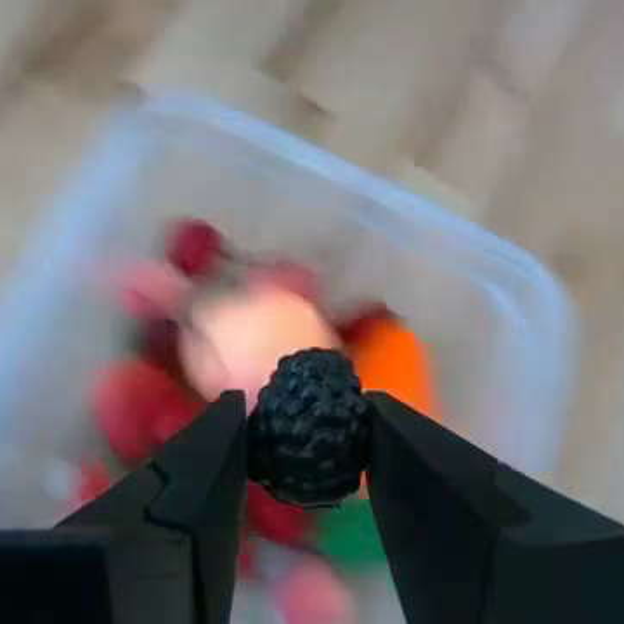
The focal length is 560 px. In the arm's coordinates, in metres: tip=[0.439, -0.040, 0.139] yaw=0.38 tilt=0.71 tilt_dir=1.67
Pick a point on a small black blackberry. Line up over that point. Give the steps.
Small black blackberry: at (307, 425)
Spot straight below the gripper: (304, 416)
Offset right in the picture ≈ -0.003 m
Offset up in the picture ≈ -0.004 m
Picture right, in the arm's axes = (cos(yaw), sin(yaw)) = (cos(0.38), sin(0.38)) = (0.929, 0.371)
Picture up, in the arm's axes = (-sin(yaw), cos(yaw)) = (-0.371, 0.929)
Move = offset right · picture right + offset up · picture up = -0.003 · (0.929, 0.371) + (-0.004) · (-0.371, 0.929) = (-0.001, -0.005) m
New position = tip + move = (0.439, -0.040) + (-0.001, -0.005) = (0.438, -0.045) m
Distance to move = √((-0.001)² + (-0.005)²) = 0.005 m
Lined up before moving (within 0.02 m)? 0.005 < 0.02, so yes
